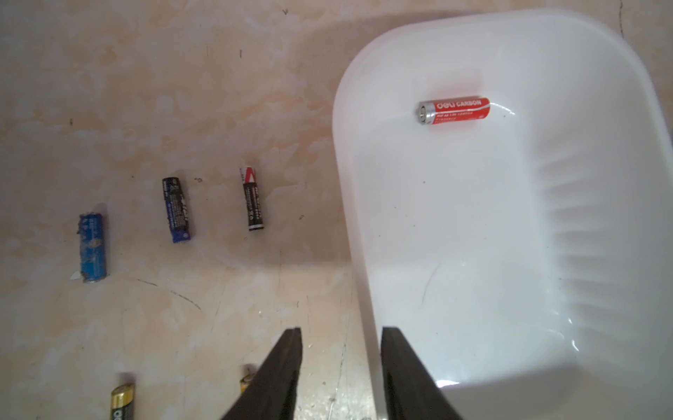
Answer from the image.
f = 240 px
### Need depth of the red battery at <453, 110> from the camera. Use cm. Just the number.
16.7

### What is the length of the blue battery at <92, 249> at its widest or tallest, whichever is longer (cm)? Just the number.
4.2

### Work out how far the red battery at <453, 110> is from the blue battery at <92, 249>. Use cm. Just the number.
26.0

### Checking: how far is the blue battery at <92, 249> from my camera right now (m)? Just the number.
0.155

